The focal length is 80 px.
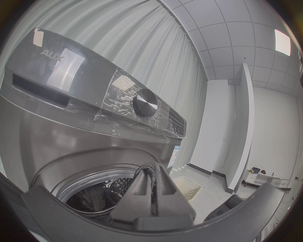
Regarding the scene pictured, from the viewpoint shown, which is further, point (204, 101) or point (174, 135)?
point (204, 101)

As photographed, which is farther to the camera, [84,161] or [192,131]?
[192,131]

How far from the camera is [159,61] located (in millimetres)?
855

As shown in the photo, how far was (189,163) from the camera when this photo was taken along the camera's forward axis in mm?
2189

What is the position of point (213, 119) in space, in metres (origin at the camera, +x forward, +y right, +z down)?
(2.065, 1.824, -0.021)

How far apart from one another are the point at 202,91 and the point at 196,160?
80.81 inches

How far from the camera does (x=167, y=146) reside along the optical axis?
11.37 inches

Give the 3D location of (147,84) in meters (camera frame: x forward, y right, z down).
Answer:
(0.806, -0.036, -0.373)

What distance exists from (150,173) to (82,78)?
0.150 metres

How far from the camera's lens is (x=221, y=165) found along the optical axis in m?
1.703

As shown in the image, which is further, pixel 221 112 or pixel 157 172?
pixel 221 112

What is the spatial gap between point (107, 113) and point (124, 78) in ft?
0.247

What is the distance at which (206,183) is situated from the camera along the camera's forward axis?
1.251 m

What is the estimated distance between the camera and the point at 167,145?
0.287 m

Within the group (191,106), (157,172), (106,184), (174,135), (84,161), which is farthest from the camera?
(191,106)

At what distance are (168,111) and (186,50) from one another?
1.836 meters

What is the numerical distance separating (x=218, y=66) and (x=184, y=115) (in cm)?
200.9

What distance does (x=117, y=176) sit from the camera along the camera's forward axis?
0.538 feet

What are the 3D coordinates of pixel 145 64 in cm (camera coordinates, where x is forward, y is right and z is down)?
(73.4, -6.6, -56.4)

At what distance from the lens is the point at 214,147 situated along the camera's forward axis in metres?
1.867

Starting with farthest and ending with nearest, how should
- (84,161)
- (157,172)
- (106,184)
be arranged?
(106,184) → (84,161) → (157,172)

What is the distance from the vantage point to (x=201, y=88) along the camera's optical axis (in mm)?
1970

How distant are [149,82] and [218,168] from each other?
2802mm
